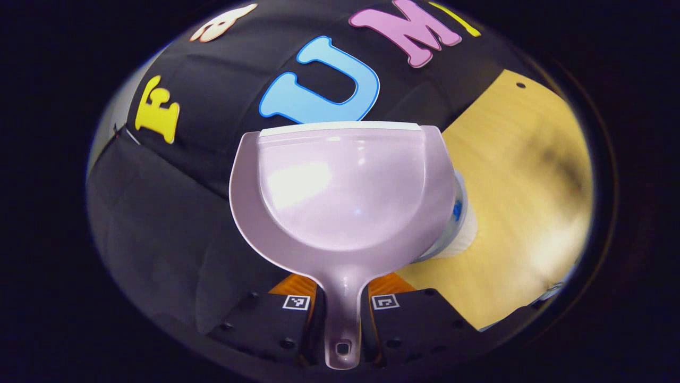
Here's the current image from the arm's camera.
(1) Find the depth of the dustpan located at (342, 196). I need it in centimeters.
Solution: Close to 15.0 centimeters.
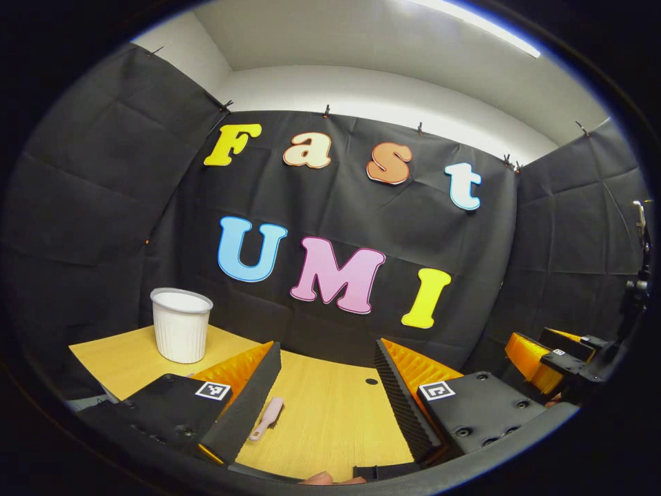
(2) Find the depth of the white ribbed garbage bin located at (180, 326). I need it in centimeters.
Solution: Close to 55.6 centimeters.
